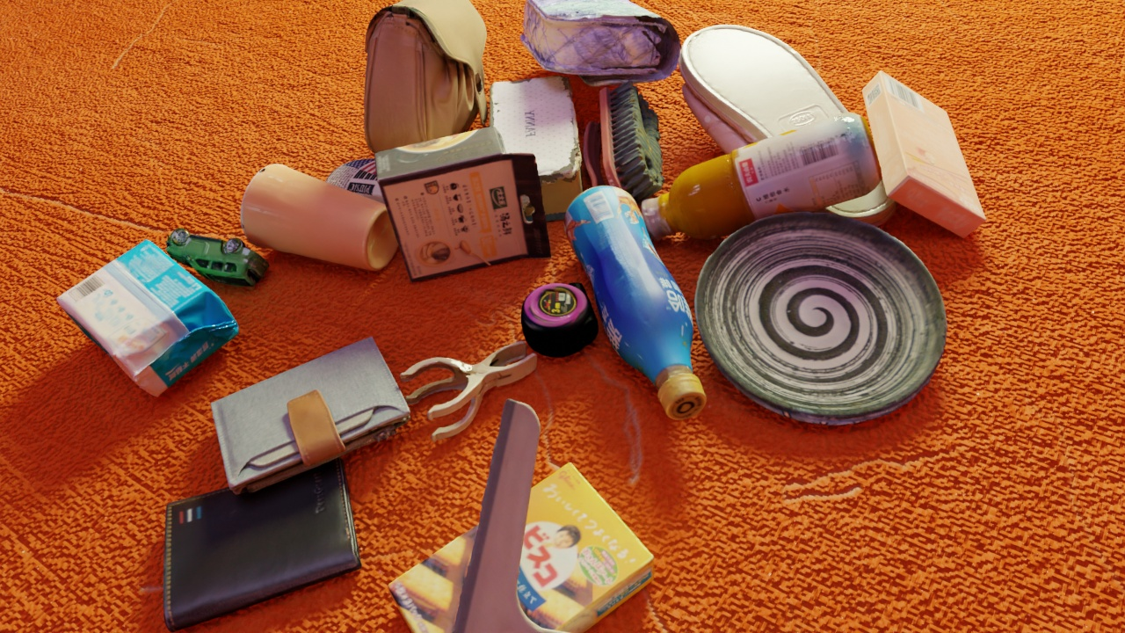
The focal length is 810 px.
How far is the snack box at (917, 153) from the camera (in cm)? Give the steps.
Endpoints: (887, 74), (944, 227)
Physical span: about 14.1 cm
Apparent span = sqrt((944 - 887)^2 + (227 - 74)^2) = 163 px
Depth = focal length * physical span / apparent span = 810 * 14.1 / 163 = 70.1 cm
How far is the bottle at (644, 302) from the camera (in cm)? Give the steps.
Endpoints: (585, 191), (697, 414)
Physical span: about 19.1 cm
Apparent span = sqrt((697 - 585)^2 + (414 - 191)^2) = 250 px
Depth = focal length * physical span / apparent span = 810 * 19.1 / 250 = 61.9 cm
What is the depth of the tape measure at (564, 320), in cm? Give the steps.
Endpoints: (521, 320), (597, 320)
Physical span: about 5.9 cm
Apparent span = 597 - 521 = 76 px
Depth = focal length * physical span / apparent span = 810 * 5.9 / 76 = 62.9 cm
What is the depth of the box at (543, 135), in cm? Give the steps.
Endpoints: (532, 78), (551, 221)
Physical span: about 13.9 cm
Apparent span = sqrt((551 - 532)^2 + (221 - 78)^2) = 144 px
Depth = focal length * physical span / apparent span = 810 * 13.9 / 144 = 78.2 cm
